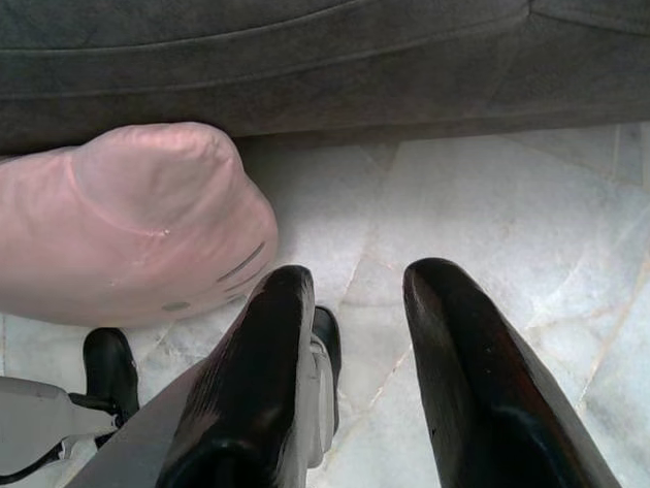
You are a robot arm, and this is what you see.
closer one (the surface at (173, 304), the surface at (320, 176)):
The surface at (173, 304).
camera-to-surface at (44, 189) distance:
35.6 cm.
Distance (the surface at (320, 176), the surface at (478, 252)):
26.8 cm.
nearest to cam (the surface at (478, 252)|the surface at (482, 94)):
The surface at (482, 94).
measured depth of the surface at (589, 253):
62.3 cm.
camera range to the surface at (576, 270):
62.2 cm.
